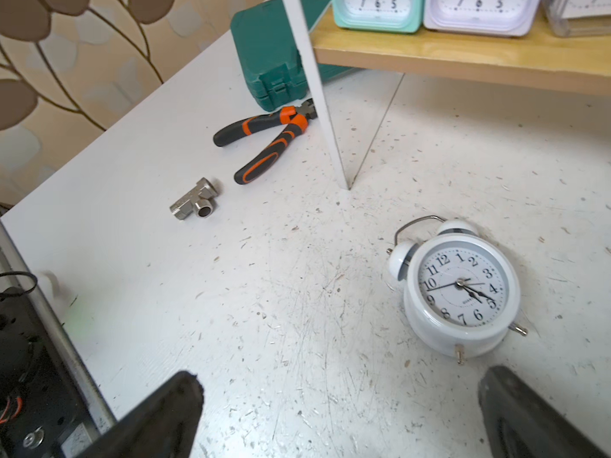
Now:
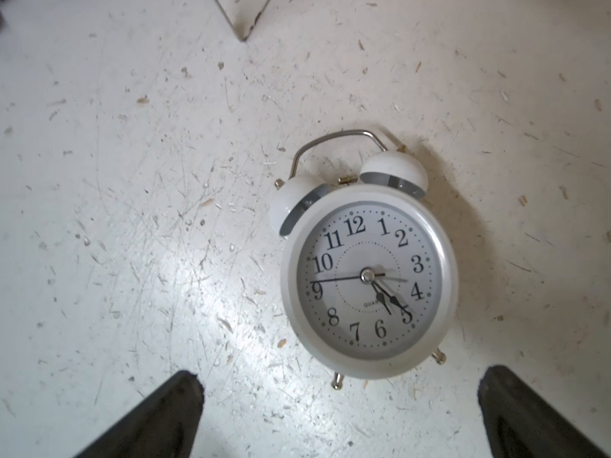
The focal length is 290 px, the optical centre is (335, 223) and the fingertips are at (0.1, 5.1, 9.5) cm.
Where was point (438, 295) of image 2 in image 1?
[507, 288]
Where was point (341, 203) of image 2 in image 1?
[432, 246]
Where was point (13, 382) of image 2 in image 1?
[210, 430]
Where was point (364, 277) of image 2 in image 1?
[458, 284]
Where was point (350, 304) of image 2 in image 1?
[454, 304]
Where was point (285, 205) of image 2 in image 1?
[398, 258]
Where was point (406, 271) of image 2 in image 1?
[482, 278]
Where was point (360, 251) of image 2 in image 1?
[450, 273]
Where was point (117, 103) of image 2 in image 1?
[280, 232]
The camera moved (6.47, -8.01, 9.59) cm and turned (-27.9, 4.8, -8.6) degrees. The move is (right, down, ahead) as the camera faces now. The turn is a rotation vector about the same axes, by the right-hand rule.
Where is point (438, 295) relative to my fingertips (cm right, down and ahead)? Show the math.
Same point in image 1: (507, 288)
Lens distortion: small
Corrected for the turn = (507, 288) rotated by (27.9, -4.8, 8.6) degrees = (474, 167)
Parallax in y = 167 − 295 = -128 px
Pixels from centre = 167 − 223 = -56 px
Depth = (focal length × move down − pixels from centre × move ahead) ÷ parallax = (290 × (-8.01) − (-56) × 9.59) ÷ (-128) = (-2322.9 − (-537.04)) ÷ (-128) = -1785.86 ÷ (-128) = 14.0 cm
Right of the camera ≈ 5.0 cm
Down from the camera ≈ 3.2 cm
From the fingertips = (right, down, depth) − fingertips = (5.0, 3.2, 14.0) − (0.1, 5.1, 9.5) = (4.9, -1.9, 4.5) cm
Between the fingers? no
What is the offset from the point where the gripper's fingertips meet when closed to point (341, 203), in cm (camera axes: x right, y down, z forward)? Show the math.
Same point in image 1: (432, 246)
Lens distortion: small
Corrected for the turn = (432, 246) rotated by (27.9, -4.8, 8.6) degrees = (418, 113)
Parallax in y = 113 − 203 = -90 px
Pixels from centre = 113 − 223 = -110 px
Depth = (focal length × move down − pixels from centre × move ahead) ÷ parallax = (290 × (-8.01) − (-110) × 9.59) ÷ (-90) = (-2322.9 − (-1054.9)) ÷ (-90) = -1268 ÷ (-90) = 14.1 cm
Right of the camera = (x − centre x) × depth ÷ focal length = (341 − 335) × 14.1 ÷ 290 = 0.3 cm
Down from the camera = (y − centre y) × depth ÷ focal length = (203 − 223) × 14.1 ÷ 290 = -1.0 cm
From the fingertips = (right, down, depth) − fingertips = (0.3, -1.0, 14.1) − (0.1, 5.1, 9.5) = (0.2, -6.1, 4.6) cm
Between the fingers? no
